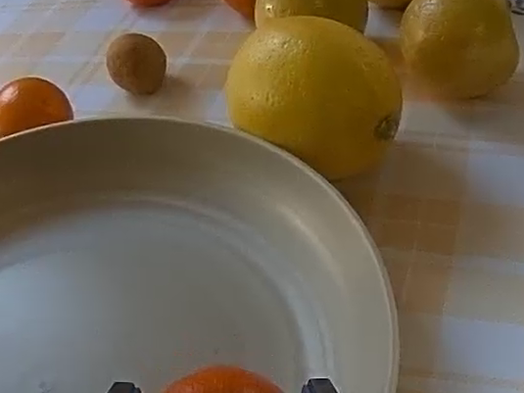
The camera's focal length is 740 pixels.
> If this photo were printed on thin paper, held up to a light and viewed from the back, on which side would the small brown fruit at x=137, y=64 be: right or left?
right
> To move the small brown fruit at x=137, y=64 closer to the middle of the picture, which way would it have to go, right or left?
right
> If this photo were rotated 180 degrees, would the plate at x=56, y=264 end up left of centre?
no
> If one sentence says the plate at x=56, y=264 is not left of centre and another says the plate at x=56, y=264 is not right of centre, which sentence is correct, the first or the second?
the second
